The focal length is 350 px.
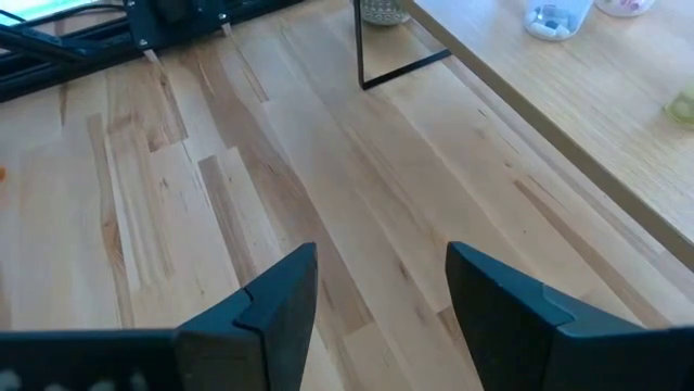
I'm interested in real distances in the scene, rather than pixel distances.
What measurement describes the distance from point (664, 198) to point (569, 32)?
119 millimetres

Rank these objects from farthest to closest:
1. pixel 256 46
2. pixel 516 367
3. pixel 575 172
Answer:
pixel 256 46
pixel 575 172
pixel 516 367

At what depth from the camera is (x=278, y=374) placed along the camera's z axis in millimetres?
67

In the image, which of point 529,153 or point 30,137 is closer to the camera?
point 529,153

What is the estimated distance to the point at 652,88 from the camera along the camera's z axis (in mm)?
194

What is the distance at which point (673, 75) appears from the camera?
19.8 centimetres

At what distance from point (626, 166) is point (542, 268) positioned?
0.147 meters

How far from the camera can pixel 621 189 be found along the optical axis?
0.165 meters

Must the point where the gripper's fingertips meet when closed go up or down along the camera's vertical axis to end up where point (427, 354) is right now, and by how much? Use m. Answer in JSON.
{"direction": "down", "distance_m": 0.100}

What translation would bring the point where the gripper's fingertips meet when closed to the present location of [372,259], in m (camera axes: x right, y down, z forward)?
(0.005, 0.035, 0.195)

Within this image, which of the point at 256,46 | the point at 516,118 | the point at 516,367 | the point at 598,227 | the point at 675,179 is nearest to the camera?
the point at 516,367

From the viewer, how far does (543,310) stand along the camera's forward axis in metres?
0.064

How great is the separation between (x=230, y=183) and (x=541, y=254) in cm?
29.6

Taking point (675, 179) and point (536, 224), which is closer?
point (675, 179)

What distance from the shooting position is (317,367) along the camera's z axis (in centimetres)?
26.2

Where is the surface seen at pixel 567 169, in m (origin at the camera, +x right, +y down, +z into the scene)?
(0.209, -0.026, 0.342)

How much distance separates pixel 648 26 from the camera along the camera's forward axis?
0.221 metres

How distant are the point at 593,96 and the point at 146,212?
373 millimetres

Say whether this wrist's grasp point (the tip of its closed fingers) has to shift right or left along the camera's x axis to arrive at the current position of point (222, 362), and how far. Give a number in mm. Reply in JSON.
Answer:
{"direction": "left", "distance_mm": 27}

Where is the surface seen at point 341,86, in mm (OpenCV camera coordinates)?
(-16, -131, 419)

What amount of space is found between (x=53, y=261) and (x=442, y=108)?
41.3cm

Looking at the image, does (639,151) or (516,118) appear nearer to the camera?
(639,151)

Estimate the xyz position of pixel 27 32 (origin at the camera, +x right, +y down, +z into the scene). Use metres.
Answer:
(-0.377, -0.189, 0.403)

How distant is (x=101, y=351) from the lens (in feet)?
0.114

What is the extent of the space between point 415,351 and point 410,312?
0.095 feet

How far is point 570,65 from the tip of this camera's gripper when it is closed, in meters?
0.181

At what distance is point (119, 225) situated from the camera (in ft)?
1.097
